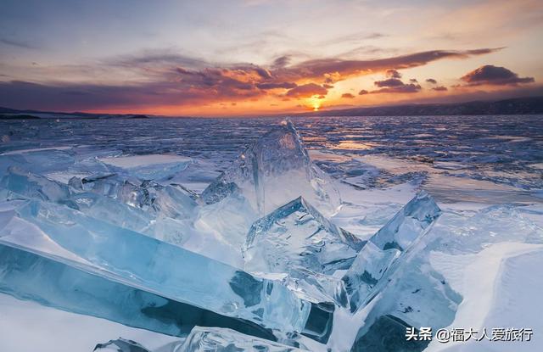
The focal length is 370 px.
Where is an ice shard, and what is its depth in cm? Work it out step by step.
Location: (276, 175)
Edges: (213, 181), (330, 180)
Size in pixels = sqrt((330 - 213)^2 + (181 - 180)^2) = 117 px
Physical size: about 70.0 cm
Depth = focal length * physical size / size in pixels = 370 * 70.0 / 117 = 221.4 cm
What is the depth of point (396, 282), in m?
1.211
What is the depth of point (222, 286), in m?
1.205
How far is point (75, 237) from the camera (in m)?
1.399
